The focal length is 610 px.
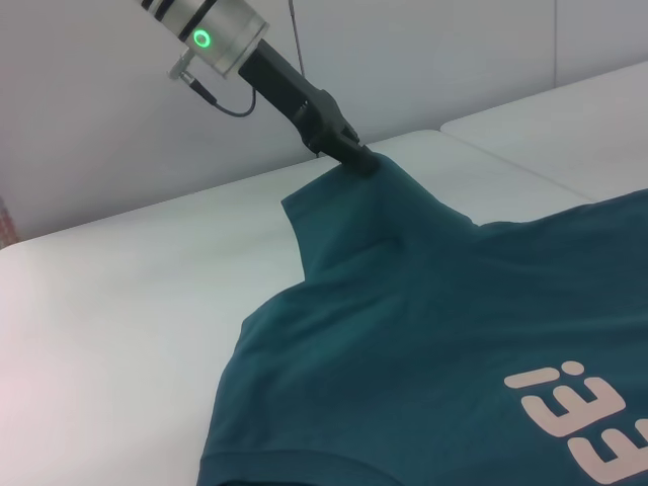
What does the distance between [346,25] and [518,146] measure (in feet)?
0.898

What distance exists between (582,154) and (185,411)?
1.741 ft

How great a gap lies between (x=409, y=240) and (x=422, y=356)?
0.155 metres

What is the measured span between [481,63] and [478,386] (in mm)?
628

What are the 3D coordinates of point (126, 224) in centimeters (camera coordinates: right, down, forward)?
(-25.6, -2.6, 77.1)

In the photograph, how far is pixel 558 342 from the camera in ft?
1.412

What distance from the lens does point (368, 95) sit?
86.6 centimetres

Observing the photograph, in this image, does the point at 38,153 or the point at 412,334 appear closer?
the point at 412,334

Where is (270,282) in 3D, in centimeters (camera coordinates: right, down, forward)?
(-5.7, 3.6, 58.2)

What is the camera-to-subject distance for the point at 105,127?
768mm

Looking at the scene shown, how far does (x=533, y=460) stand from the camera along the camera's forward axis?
348 mm

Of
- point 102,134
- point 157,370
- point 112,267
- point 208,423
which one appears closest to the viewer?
point 208,423

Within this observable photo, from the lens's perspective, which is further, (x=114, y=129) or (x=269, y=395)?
(x=114, y=129)

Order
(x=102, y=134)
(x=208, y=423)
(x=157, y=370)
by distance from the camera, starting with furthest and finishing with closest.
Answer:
1. (x=102, y=134)
2. (x=157, y=370)
3. (x=208, y=423)

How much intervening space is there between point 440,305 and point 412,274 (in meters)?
0.055

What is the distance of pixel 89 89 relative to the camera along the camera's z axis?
743mm

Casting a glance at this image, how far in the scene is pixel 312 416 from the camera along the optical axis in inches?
16.07

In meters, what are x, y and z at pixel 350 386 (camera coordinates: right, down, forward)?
(0.014, 0.098, 0.427)

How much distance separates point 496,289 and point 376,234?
129 mm

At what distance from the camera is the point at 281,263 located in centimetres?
61.1

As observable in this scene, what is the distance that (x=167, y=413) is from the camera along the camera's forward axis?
44.3cm

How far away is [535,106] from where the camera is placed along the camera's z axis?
89.7 cm

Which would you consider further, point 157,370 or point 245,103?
point 245,103
